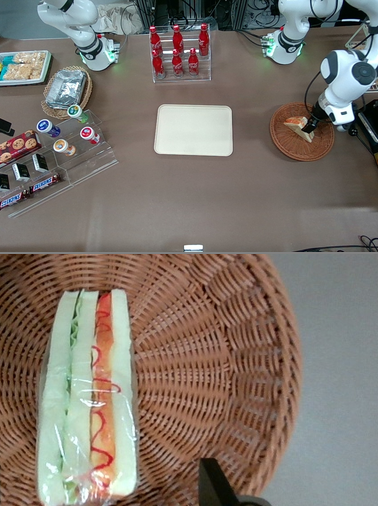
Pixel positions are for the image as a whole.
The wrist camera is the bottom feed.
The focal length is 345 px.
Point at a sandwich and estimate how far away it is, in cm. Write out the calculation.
Position in the image: (88, 399)
Edge pixels: (39, 402), (134, 402)
Apparent span = 134 - 39 = 95 px
Physical span: about 5.3 cm
Depth = focal length * physical span / apparent span = 345 * 5.3 / 95 = 19.2 cm
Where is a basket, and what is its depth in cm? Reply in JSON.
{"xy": [223, 301], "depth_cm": 26.5}
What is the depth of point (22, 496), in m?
0.277
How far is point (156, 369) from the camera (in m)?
0.274
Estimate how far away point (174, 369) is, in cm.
27.5
